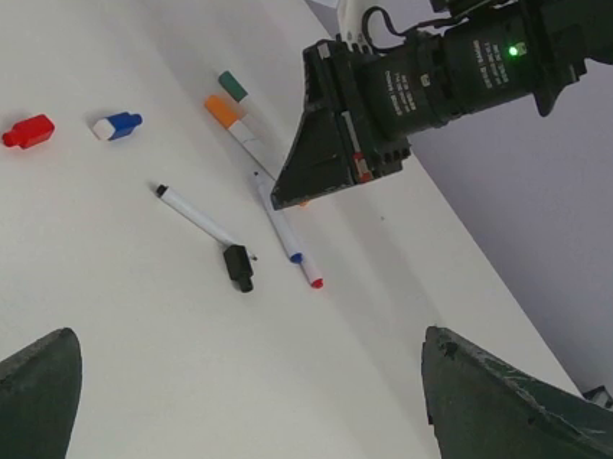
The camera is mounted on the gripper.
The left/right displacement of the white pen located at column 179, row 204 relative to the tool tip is 0.051 metres left.
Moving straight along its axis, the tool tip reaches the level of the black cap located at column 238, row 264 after 0.192 metres.
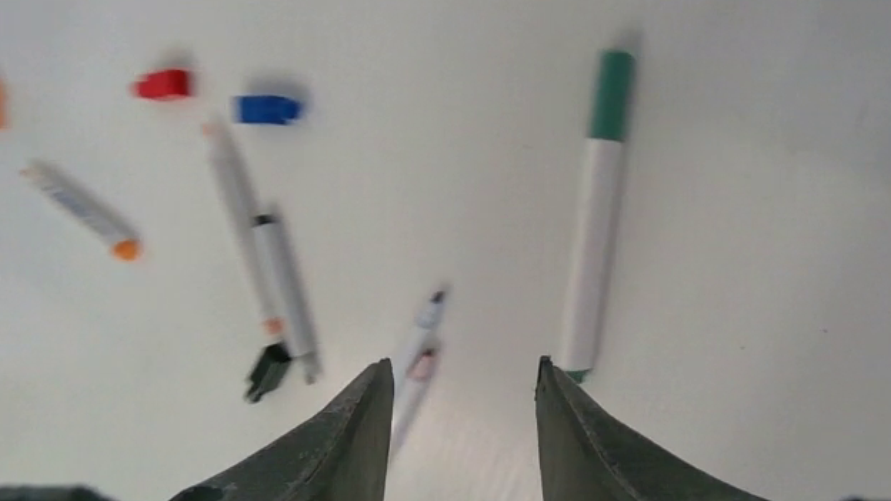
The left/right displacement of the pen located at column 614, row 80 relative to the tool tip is 0.052 metres right.
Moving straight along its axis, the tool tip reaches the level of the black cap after 0.088 metres.
